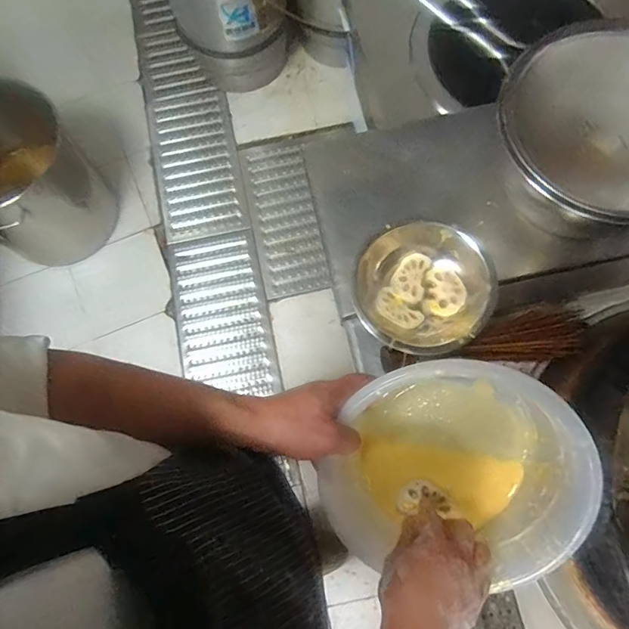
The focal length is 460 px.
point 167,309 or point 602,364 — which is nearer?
point 602,364

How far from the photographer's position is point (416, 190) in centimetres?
72.4

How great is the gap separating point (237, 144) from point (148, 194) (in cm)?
34.2

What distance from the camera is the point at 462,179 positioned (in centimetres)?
70.0

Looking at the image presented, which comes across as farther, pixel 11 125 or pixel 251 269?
pixel 251 269

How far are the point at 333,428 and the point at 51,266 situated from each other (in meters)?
1.245

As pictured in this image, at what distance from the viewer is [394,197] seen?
732 millimetres

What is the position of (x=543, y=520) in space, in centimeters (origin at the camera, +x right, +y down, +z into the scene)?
(24.1, 21.7, 48.7)

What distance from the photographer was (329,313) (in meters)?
1.418

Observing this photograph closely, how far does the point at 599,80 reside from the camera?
0.601m

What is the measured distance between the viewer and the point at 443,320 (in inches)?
25.79

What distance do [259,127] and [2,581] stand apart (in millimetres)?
1545

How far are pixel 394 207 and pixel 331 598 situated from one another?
1057 millimetres

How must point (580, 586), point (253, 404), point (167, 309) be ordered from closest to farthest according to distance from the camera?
point (253, 404), point (580, 586), point (167, 309)

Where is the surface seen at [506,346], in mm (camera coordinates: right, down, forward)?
(266, 44, 638)

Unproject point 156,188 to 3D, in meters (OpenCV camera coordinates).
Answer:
(-0.515, -0.410, 1.502)

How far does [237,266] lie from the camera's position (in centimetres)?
147.9

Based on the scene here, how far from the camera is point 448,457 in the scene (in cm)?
54.7

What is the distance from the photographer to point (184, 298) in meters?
1.436

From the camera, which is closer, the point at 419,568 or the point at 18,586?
the point at 18,586

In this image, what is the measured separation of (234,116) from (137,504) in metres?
1.495

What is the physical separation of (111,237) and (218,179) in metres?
0.390

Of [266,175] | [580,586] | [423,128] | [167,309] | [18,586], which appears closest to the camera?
[18,586]
